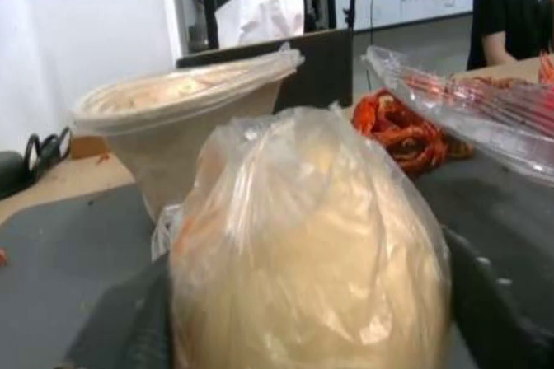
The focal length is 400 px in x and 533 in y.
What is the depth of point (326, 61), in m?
0.524
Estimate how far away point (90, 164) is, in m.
0.497
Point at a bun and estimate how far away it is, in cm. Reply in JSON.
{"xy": [308, 296], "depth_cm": 10.0}
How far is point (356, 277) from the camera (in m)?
0.102
